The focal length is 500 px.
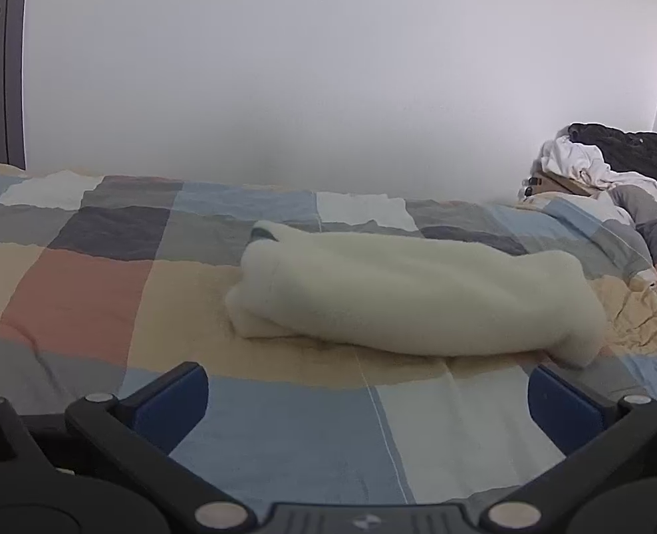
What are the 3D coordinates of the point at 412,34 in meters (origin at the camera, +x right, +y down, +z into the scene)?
(0.234, -0.669, 1.324)

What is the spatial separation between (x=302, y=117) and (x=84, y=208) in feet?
2.470

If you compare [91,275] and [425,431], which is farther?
[91,275]

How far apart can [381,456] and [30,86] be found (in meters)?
1.442

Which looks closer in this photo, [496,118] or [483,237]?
[483,237]

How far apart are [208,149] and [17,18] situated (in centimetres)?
75.1

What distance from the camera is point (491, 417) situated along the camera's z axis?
47.2 centimetres

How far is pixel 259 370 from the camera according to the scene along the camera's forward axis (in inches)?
20.12

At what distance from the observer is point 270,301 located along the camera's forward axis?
0.543 metres

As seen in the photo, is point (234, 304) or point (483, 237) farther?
point (483, 237)

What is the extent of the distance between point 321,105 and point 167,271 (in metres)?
0.876

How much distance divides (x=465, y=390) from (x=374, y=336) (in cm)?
11.6

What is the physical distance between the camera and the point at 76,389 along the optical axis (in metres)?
0.437

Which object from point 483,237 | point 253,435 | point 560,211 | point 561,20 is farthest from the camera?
point 561,20

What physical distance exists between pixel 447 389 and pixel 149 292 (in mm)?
388

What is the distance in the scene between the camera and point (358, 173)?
1.504 meters

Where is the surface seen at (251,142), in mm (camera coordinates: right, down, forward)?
(-228, -359, 1424)

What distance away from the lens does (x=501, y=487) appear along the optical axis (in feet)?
1.292

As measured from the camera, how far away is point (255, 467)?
15.61 inches

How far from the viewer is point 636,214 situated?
3.228ft

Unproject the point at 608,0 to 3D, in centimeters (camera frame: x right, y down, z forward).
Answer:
(91.4, -88.4, 130.8)

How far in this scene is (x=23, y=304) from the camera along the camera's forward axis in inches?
21.87

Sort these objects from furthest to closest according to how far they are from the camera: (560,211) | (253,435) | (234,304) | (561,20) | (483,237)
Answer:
(561,20)
(560,211)
(483,237)
(234,304)
(253,435)
